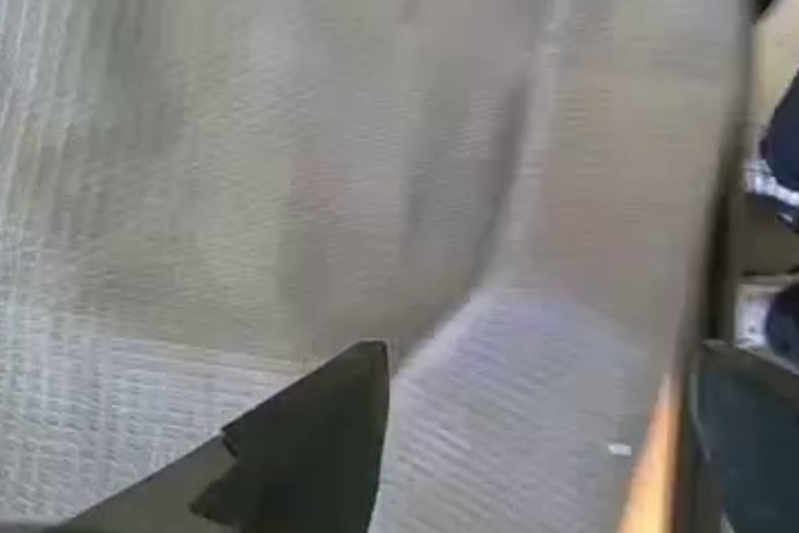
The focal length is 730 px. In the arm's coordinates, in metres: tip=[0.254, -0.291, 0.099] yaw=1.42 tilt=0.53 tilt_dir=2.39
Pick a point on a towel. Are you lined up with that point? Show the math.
Towel: pixel (204, 131)
Where the gripper would land: (403, 343)
Gap right in the image ≈ -0.054 m
Gap up in the image ≈ 0.057 m
Image right, in the arm's axes = (cos(yaw), sin(yaw)) = (cos(1.42), sin(1.42)) = (0.150, 0.989)
Image up, in the arm's axes = (-sin(yaw), cos(yaw)) = (-0.989, 0.150)
Move = gap right × image right + gap up × image up = -0.054 × (0.150, 0.989) + 0.057 × (-0.989, 0.150) = (-0.064, -0.045) m
Target = tip + move = (0.254, -0.291) + (-0.064, -0.045) = (0.190, -0.336) m
Length of the move = √((-0.064)² + (-0.045)²) = 0.078 m
Lined up (within 0.02 m)? 0.078 ≥ 0.02, so no
